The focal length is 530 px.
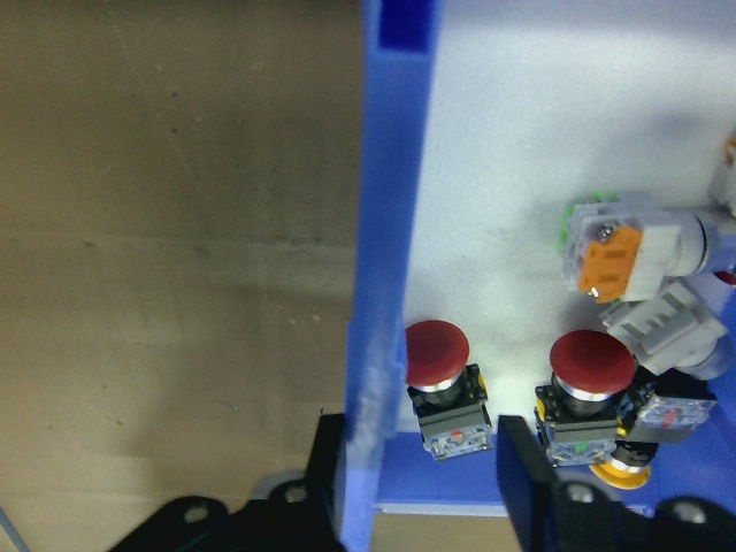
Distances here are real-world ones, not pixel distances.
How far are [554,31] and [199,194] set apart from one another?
6.63 inches

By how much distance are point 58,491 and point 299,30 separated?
37.0 centimetres

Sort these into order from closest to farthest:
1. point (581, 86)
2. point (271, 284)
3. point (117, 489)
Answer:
point (581, 86) < point (271, 284) < point (117, 489)

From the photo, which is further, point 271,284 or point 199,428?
point 199,428

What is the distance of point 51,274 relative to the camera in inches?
10.99

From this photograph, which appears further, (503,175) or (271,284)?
(271,284)

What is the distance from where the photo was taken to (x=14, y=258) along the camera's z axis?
273 millimetres

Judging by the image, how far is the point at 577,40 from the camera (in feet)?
0.66

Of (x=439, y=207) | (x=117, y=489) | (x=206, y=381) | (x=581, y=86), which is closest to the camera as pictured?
(x=581, y=86)

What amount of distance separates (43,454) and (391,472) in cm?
24.2

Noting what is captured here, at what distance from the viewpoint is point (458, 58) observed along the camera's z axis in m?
0.20

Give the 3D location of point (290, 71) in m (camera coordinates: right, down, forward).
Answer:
(-0.034, -0.085, 0.221)

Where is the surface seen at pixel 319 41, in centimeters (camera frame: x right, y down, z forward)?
(-2.2, -9.4, 21.4)

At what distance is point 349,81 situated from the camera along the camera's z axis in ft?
0.73

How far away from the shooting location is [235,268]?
0.28m

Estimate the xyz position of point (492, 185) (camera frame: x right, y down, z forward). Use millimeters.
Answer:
(53, -41, 237)

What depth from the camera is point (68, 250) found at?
27.1 cm

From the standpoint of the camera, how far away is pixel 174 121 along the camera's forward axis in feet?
0.76

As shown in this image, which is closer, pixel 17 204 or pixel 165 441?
pixel 17 204

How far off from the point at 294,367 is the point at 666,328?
198 mm

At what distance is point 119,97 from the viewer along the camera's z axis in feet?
0.74

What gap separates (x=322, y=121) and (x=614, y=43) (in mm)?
120

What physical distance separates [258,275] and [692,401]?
226mm
